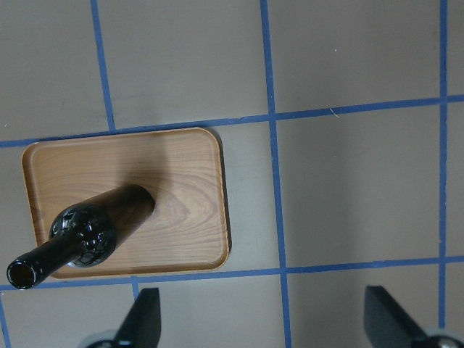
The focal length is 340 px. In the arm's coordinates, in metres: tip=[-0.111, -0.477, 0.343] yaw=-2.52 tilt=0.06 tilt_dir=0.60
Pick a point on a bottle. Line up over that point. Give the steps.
Bottle: pixel (88, 231)
Spot straight below the gripper: (257, 187)
Gap right in the picture: about -0.180 m
Gap up in the picture: about -0.019 m
Picture right, in the arm's axes = (cos(yaw), sin(yaw)) = (cos(-2.52), sin(-2.52)) = (-0.813, -0.582)
Picture up, in the arm's axes = (-sin(yaw), cos(yaw)) = (0.582, -0.813)
Move = gap right * picture right + gap up * picture up = -0.180 * (-0.813, -0.582) + (-0.019) * (0.582, -0.813) = (0.135, 0.120) m
Target = tip + move = (-0.111, -0.477) + (0.135, 0.120) = (0.024, -0.357) m
Length of the move = sqrt(0.135^2 + 0.120^2) = 0.181 m
Lined up to begin with (within 0.02 m)? 0.181 >= 0.02, so no
